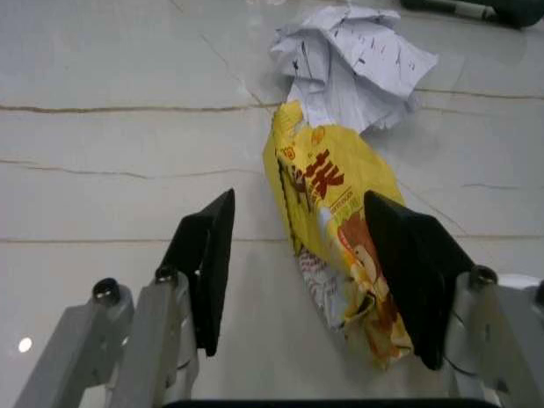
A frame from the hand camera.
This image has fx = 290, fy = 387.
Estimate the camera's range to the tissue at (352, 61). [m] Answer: The camera is 0.18m from the tissue at (352, 61).
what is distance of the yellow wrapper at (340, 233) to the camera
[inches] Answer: Roughly 4in.
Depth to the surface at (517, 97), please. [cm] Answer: Approximately 28cm.
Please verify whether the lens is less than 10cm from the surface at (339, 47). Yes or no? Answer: no
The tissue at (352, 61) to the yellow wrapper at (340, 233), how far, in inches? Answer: I'd say 4in.
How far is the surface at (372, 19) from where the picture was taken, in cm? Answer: Around 19cm.
